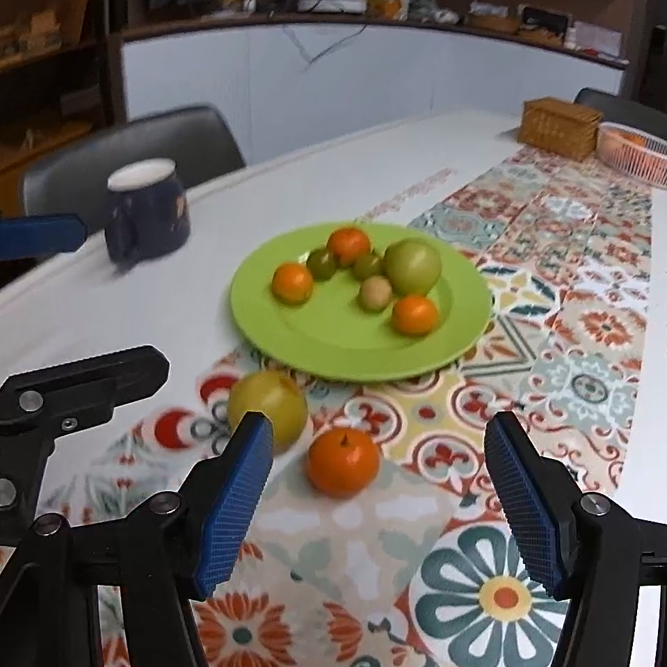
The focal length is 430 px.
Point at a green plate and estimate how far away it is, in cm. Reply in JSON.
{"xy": [302, 336], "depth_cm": 32.2}
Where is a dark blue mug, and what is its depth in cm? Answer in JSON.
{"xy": [147, 213], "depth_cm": 37.8}
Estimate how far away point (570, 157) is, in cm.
83.3
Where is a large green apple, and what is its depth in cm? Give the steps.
Position in the image: (412, 264)
Edge pixels: (382, 267), (442, 267)
Size in the image = 442 - 382 = 60 px
True size: about 5.1 cm
Distance from the camera = focal length * true size / size in the image = 430 * 5.1 / 60 = 36.5 cm
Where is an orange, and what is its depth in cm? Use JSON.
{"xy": [342, 462], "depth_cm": 21.5}
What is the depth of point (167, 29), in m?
0.805
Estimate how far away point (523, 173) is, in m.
0.704
